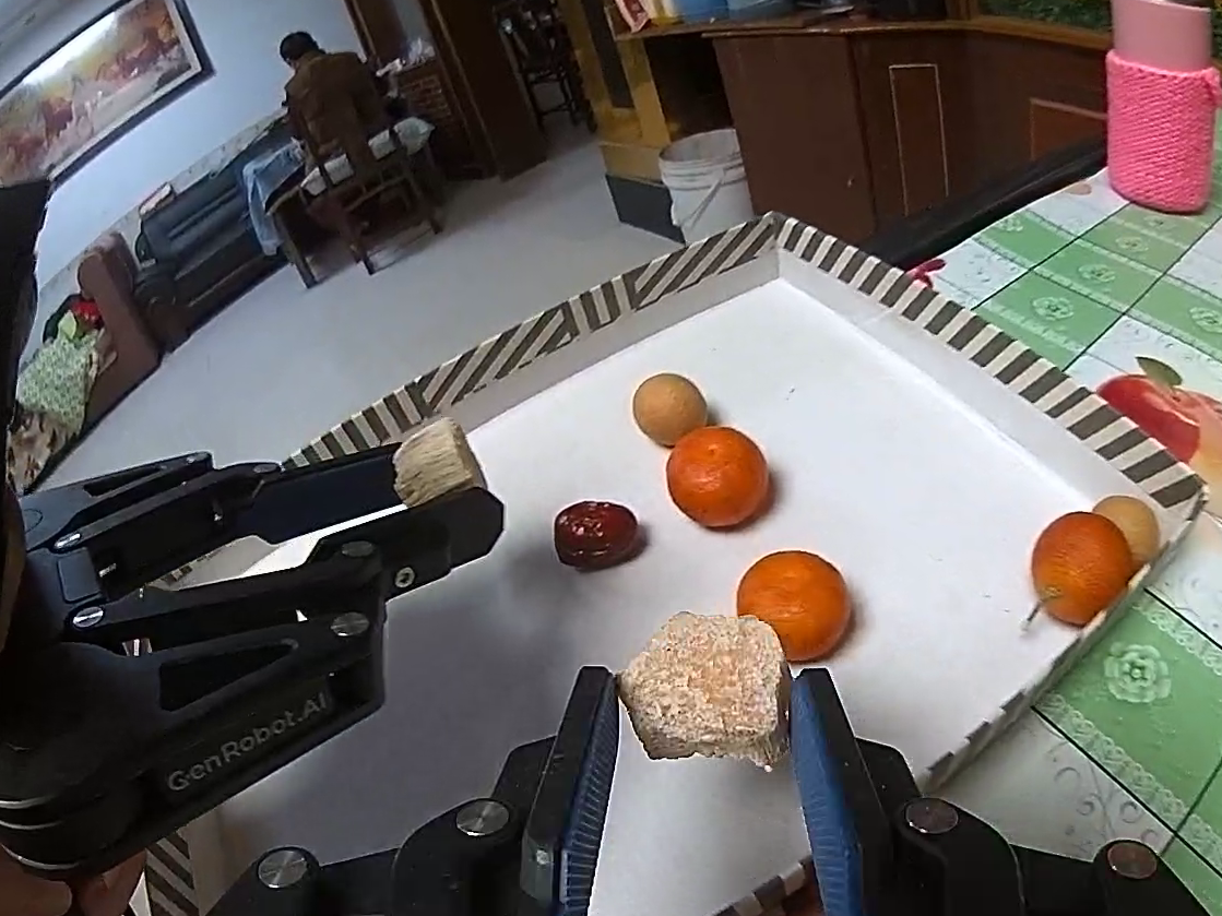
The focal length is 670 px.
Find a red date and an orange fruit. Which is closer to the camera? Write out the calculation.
Red date: pixel (591, 534), depth ≈ 21.3 cm
Orange fruit: pixel (797, 593), depth ≈ 17.6 cm
Depths: 17.6 < 21.3
Answer: orange fruit
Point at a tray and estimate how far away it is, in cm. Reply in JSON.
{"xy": [925, 445], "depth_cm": 23.1}
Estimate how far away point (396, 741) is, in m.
0.19
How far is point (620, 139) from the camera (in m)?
2.02
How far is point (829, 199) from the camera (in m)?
1.44
